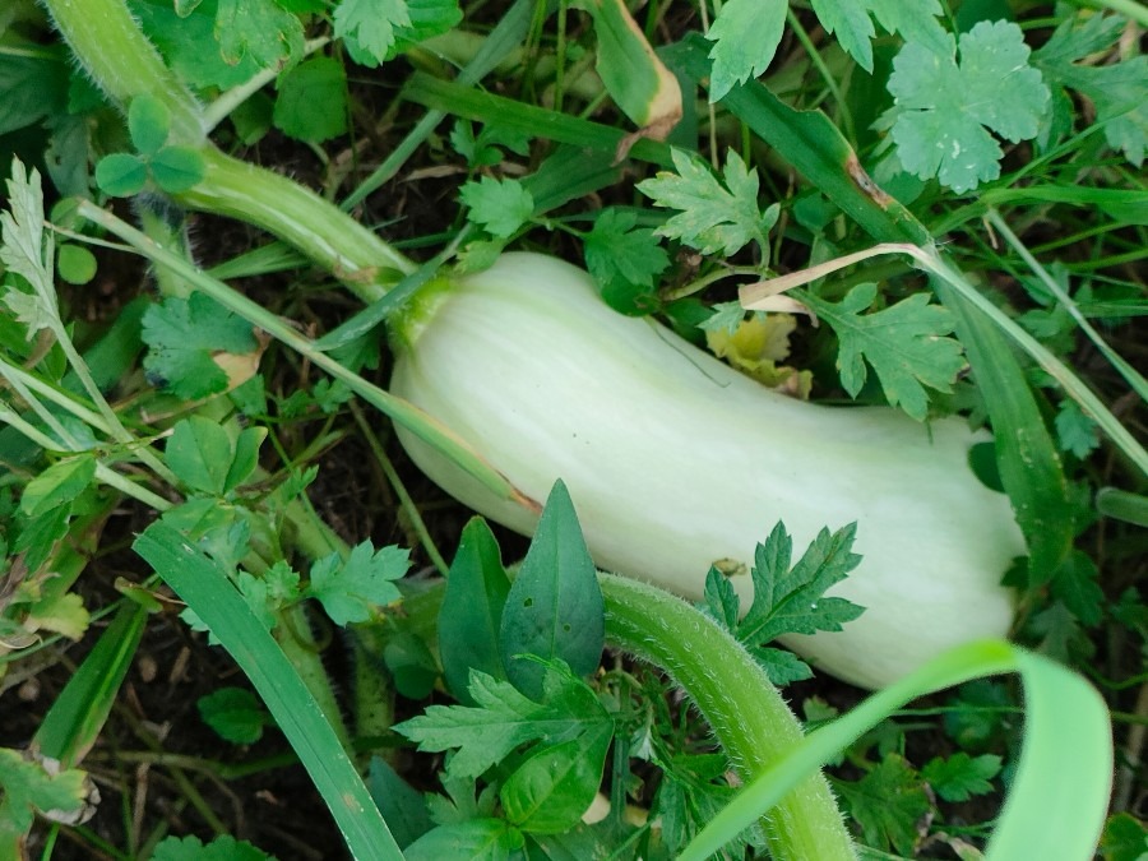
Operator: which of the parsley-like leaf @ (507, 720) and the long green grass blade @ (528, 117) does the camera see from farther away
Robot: long green grass blade
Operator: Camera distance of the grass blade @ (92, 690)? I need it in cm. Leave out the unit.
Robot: 61.3
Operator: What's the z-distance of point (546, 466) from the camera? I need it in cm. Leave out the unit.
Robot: 62.9
